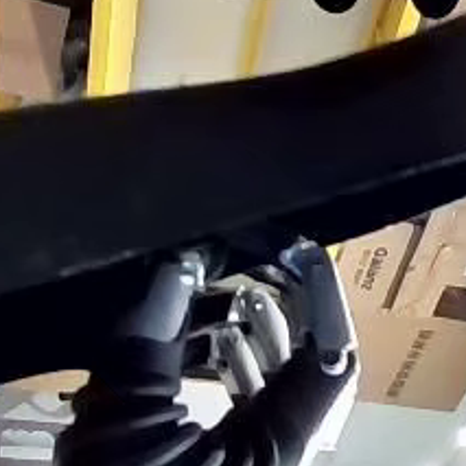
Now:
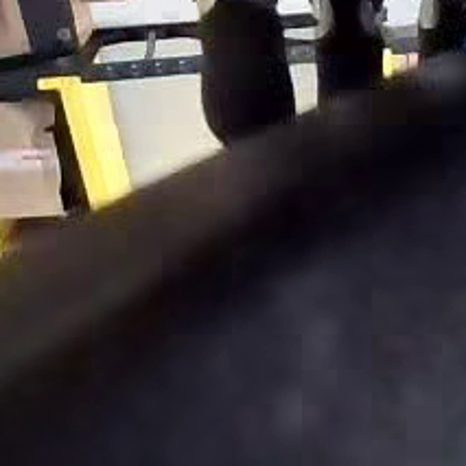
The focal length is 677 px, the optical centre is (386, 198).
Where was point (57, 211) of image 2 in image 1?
out of view
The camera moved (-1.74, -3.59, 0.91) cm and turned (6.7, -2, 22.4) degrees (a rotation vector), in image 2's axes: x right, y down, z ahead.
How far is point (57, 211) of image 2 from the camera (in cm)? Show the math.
Same point in image 1: out of view, so can't triangulate
Estimated depth ≈ 136.9 cm
